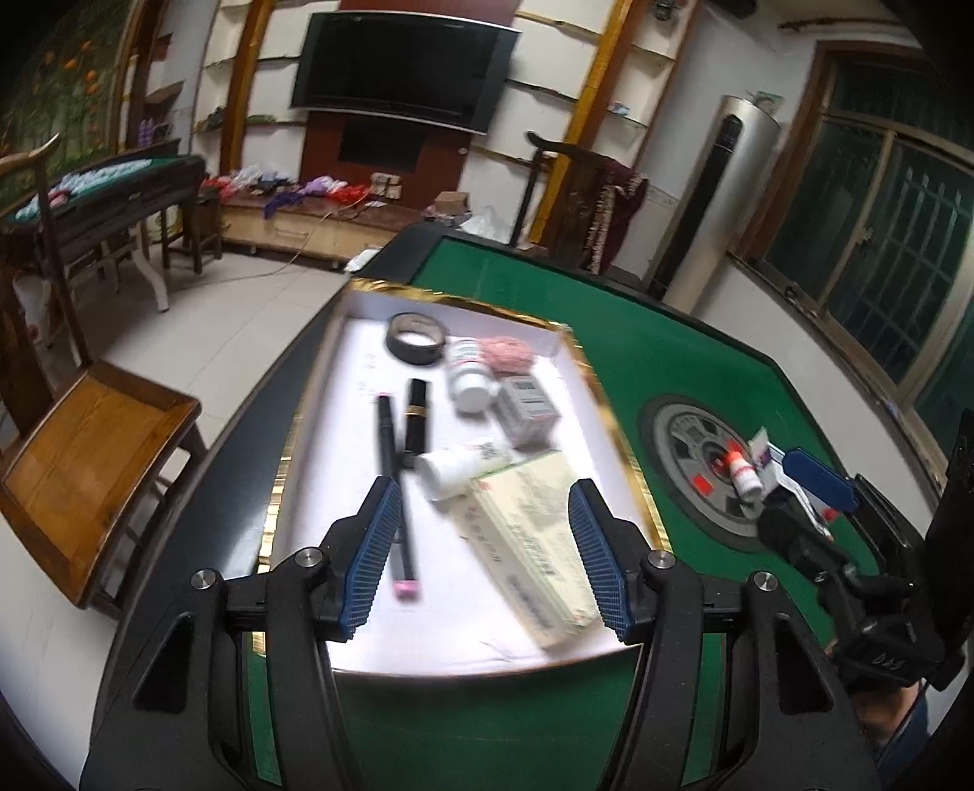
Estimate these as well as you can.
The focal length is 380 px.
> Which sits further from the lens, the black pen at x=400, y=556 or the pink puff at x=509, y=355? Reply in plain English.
As for the pink puff at x=509, y=355 and the black pen at x=400, y=556, the farther away is the pink puff.
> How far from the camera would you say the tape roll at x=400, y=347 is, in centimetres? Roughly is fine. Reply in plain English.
In camera coordinates, the tape roll at x=400, y=347 has a depth of 32 centimetres.
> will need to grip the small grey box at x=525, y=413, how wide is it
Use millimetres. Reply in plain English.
Width-wise, the small grey box at x=525, y=413 comes in at 43 millimetres.
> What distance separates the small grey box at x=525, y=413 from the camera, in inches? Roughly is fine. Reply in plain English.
The small grey box at x=525, y=413 sits 11 inches from the camera.
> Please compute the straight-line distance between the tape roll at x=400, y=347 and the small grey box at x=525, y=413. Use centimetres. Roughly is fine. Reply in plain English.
As the crow flies, the tape roll at x=400, y=347 to the small grey box at x=525, y=413 is 12 centimetres.
